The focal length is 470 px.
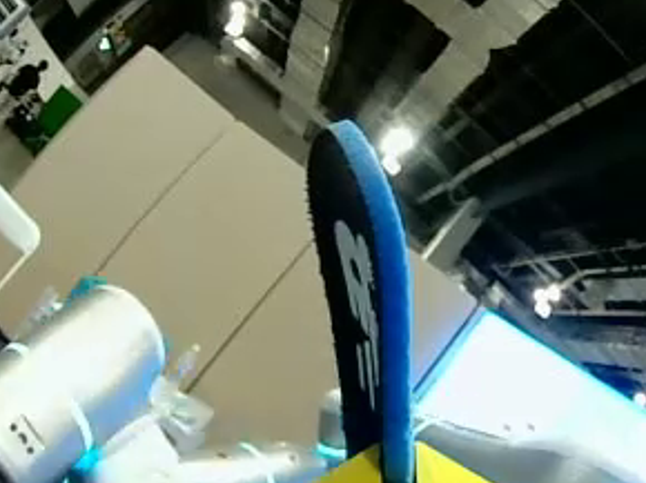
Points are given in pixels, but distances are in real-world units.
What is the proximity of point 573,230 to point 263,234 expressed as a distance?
6580 millimetres

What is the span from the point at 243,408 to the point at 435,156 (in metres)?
7.046

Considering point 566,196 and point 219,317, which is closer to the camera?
point 219,317

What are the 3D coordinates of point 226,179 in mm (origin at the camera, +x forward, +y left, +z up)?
(2316, 489, 310)

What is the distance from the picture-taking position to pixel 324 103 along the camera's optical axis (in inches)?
366.90

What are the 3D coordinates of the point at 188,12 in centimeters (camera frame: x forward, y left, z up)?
(923.5, 313.1, 499.4)

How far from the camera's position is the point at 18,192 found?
7.274ft

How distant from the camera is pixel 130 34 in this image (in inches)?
328.08

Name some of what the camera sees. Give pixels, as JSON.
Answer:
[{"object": "insole", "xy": [361, 274]}]

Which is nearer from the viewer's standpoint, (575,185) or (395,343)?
(395,343)

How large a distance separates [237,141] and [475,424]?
1.766 metres

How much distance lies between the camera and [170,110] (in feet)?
7.918

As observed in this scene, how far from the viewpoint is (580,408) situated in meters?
1.570

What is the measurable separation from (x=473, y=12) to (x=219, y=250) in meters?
4.949

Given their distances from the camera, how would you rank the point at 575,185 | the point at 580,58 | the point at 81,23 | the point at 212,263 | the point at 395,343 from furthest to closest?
the point at 81,23 > the point at 575,185 > the point at 580,58 > the point at 212,263 > the point at 395,343

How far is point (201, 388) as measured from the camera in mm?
1999

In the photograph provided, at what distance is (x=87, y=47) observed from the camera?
7.672 m

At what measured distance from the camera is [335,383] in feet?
6.668
